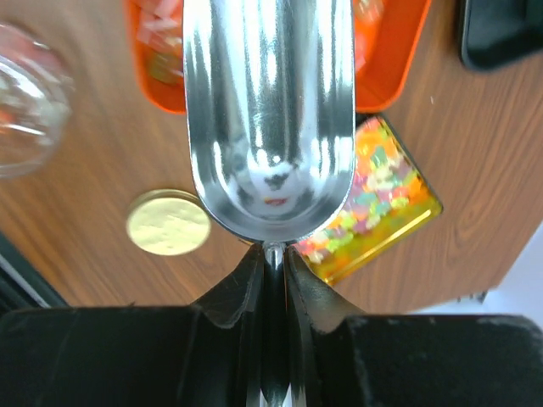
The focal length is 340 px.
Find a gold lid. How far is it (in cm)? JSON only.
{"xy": [168, 224], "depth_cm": 34.0}
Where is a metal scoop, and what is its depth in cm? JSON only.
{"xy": [270, 91], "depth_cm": 11.8}
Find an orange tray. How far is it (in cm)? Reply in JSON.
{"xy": [382, 78], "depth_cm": 26.5}
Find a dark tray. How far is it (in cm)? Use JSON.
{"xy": [501, 30], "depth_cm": 29.4}
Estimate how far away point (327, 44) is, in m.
0.117
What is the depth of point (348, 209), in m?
0.385
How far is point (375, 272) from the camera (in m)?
0.516
